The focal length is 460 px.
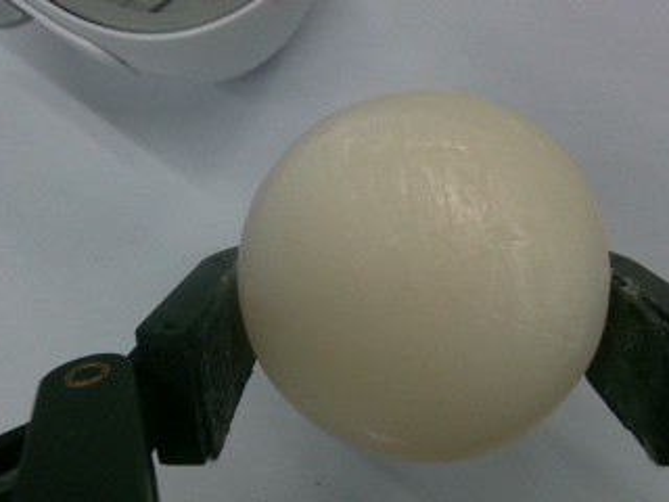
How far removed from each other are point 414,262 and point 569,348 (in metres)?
0.03

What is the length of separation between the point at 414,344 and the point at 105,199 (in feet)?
0.48

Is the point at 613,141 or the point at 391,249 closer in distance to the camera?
the point at 391,249

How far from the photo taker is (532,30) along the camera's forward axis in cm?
15.4

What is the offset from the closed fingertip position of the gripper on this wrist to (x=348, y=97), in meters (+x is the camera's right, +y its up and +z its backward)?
(-0.014, 0.061, -0.051)

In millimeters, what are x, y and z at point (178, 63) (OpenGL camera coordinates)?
(-45, 54, -136)

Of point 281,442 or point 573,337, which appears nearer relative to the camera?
point 573,337

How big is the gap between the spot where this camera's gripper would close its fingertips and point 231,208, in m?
0.08

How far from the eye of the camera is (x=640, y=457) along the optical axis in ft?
0.41

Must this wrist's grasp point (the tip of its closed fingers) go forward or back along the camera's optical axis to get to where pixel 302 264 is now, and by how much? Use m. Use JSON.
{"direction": "back", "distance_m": 0.042}

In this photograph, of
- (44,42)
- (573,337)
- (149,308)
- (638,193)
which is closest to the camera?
(573,337)

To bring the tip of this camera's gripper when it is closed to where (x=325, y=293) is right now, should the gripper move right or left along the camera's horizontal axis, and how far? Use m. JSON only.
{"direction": "left", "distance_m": 0.020}

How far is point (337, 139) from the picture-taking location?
0.07 meters

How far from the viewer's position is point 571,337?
65 millimetres

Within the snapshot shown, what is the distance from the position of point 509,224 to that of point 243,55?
4.33 inches

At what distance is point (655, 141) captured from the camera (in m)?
0.14

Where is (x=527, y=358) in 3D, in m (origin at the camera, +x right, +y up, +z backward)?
(0.028, -0.016, -0.064)

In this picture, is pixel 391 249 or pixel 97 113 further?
pixel 97 113

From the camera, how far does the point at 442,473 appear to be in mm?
136

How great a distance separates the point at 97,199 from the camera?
0.568ft

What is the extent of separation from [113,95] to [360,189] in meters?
0.15

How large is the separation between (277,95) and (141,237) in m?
0.07

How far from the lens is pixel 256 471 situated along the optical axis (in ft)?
0.48

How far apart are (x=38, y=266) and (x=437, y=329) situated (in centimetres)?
16.2

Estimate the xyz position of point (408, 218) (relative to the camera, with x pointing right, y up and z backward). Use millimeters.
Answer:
(11, 5, -65)

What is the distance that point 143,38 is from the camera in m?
0.12

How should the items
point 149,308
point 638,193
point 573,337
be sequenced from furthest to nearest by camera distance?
point 149,308, point 638,193, point 573,337
